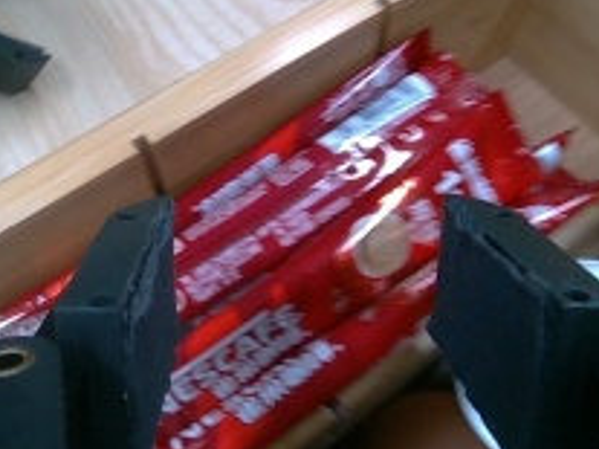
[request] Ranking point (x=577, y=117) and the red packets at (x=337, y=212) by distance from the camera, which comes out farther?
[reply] point (x=577, y=117)
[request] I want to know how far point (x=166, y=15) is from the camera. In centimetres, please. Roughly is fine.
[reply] 25
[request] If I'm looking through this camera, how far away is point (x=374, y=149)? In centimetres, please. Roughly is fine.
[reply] 16
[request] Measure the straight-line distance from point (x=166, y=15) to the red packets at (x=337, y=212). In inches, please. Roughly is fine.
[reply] 6
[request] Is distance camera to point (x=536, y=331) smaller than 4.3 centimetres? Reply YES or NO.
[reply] NO
